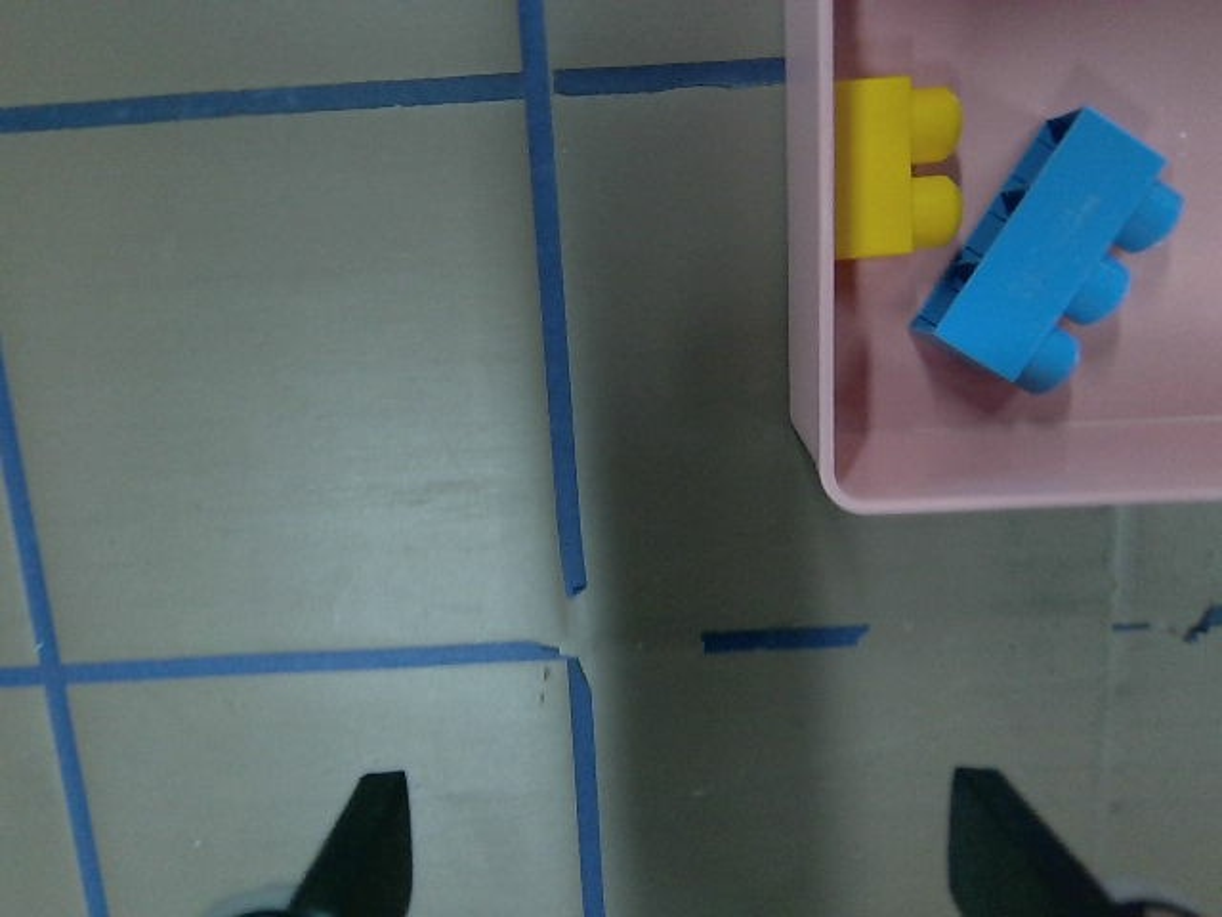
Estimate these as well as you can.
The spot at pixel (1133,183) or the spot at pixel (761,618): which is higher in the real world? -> The spot at pixel (1133,183).
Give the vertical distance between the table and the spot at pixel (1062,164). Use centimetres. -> Around 4 cm.
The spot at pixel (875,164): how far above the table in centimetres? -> Around 4 cm.
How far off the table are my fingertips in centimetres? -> Around 22 cm.
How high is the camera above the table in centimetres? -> Around 37 cm.
